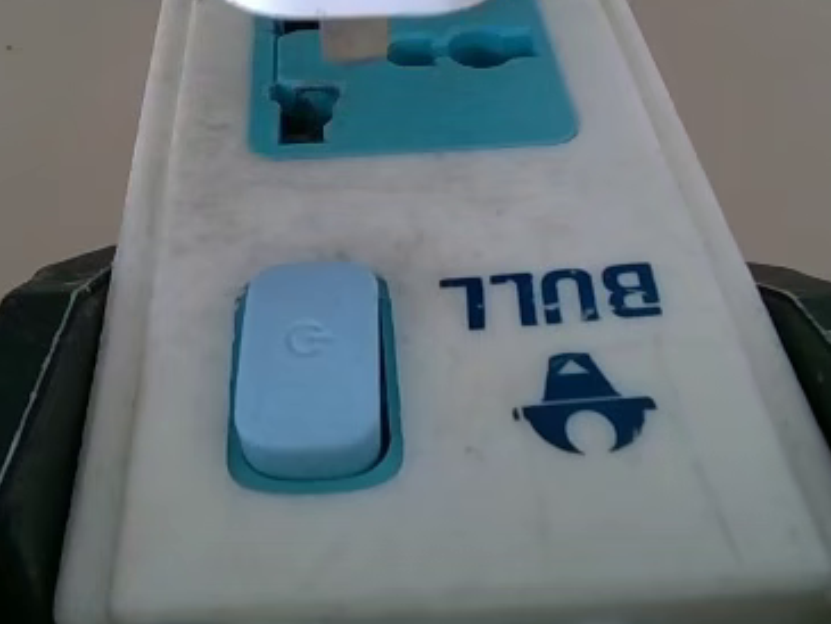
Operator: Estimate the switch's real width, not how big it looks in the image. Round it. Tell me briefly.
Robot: The switch measures 1 cm across.
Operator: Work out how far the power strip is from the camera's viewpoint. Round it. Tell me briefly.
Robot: The power strip is at a depth of 8 cm.
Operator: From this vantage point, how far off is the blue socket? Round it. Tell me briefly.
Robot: The camera is separated from the blue socket by 9 cm.
